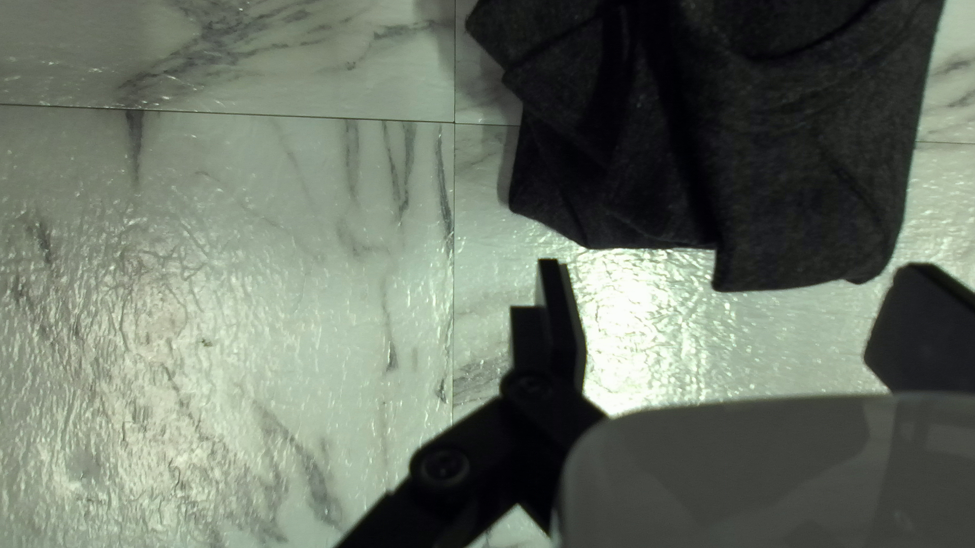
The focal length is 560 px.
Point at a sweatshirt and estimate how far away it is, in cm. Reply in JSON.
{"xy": [701, 132], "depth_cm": 18.4}
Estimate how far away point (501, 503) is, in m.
0.105
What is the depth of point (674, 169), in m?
0.195
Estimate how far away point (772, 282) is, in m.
0.213
